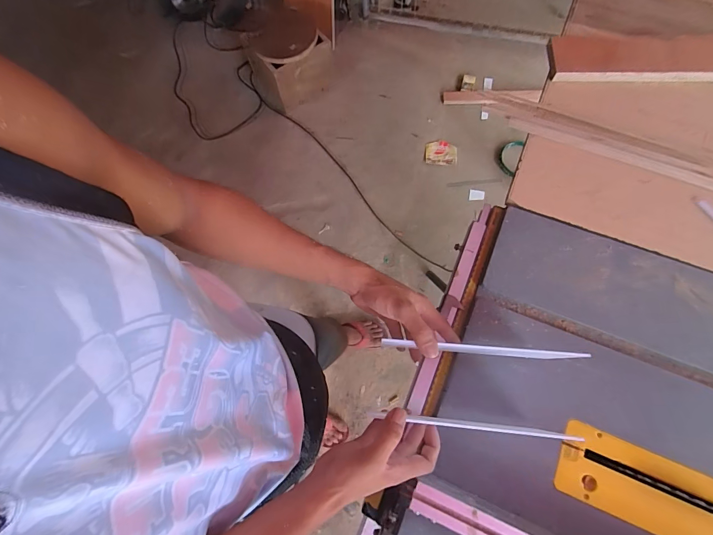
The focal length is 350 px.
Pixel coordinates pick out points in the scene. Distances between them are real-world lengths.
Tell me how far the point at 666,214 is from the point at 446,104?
1.32 meters

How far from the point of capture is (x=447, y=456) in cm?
47.9

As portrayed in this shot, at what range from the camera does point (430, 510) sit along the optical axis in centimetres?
40.1

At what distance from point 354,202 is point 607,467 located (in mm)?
1244

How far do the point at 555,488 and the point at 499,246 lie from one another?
347 millimetres

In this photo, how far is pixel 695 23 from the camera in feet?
2.36

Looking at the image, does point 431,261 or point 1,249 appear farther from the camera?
point 431,261

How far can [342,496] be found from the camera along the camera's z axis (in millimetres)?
358

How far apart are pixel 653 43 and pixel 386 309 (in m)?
0.77

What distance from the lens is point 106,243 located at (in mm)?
195

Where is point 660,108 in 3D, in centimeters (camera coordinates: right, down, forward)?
(55.3, -28.9, 63.9)

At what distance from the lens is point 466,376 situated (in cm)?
51.2

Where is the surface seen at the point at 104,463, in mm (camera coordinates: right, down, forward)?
(-132, 103, 185)

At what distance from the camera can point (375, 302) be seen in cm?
42.1

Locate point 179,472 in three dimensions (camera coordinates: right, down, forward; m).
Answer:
(-0.119, 0.138, 0.236)

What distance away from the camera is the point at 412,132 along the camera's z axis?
163.4cm

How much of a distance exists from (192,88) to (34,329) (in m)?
1.96

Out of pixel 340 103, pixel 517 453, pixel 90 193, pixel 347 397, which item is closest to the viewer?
pixel 90 193

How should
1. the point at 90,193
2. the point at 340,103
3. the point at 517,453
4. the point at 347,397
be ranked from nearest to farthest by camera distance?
the point at 90,193 → the point at 517,453 → the point at 347,397 → the point at 340,103

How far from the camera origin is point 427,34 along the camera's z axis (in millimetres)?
1676

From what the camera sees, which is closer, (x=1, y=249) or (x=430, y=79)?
(x=1, y=249)

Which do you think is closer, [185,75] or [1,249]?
[1,249]

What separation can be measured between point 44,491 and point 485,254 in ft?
1.86
